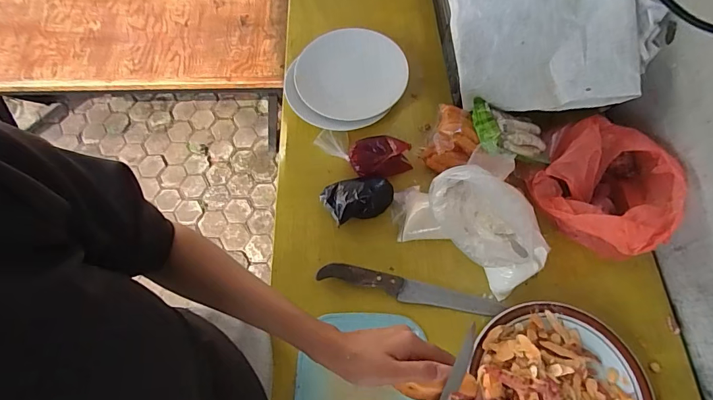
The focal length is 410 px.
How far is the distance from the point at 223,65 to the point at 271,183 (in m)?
0.524

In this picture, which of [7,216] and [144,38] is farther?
[144,38]

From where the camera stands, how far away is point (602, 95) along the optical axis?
24.48 inches

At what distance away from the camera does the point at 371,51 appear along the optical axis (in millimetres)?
756

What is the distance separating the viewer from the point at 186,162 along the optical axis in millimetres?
1597

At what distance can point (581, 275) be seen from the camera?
25.22 inches

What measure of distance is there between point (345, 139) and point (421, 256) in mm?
233

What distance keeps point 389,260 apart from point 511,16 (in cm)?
43.7

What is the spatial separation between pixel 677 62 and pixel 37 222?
2.533 ft

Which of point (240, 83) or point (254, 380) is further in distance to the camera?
point (240, 83)

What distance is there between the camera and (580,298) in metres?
0.626

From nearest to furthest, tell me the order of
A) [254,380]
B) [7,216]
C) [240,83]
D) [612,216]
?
[7,216] → [254,380] → [612,216] → [240,83]

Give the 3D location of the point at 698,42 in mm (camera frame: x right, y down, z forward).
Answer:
(458, -211, 551)

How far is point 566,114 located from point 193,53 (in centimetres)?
95.3

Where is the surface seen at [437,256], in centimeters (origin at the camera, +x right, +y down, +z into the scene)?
(12.6, 8.8, 63.8)

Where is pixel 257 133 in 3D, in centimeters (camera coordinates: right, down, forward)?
(-38.9, -26.0, 161.2)

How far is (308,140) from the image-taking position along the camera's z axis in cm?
69.5

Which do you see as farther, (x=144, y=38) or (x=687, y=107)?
(x=144, y=38)

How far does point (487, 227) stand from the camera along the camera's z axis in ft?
2.058

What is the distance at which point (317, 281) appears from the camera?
2.014ft

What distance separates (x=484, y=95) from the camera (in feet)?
2.173

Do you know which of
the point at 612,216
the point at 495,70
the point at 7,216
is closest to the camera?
the point at 7,216

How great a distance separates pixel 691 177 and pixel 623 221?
0.442 ft
